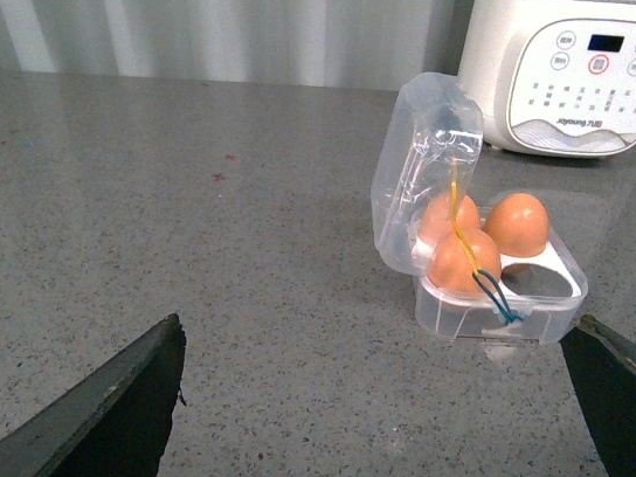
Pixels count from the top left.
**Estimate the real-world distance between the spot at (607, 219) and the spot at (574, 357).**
about 38.2 cm

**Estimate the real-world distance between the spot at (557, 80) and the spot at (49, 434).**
about 50.2 cm

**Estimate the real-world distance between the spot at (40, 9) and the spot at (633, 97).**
about 79.1 cm

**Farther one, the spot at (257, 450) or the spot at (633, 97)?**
the spot at (633, 97)

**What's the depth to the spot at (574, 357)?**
about 9.6 cm

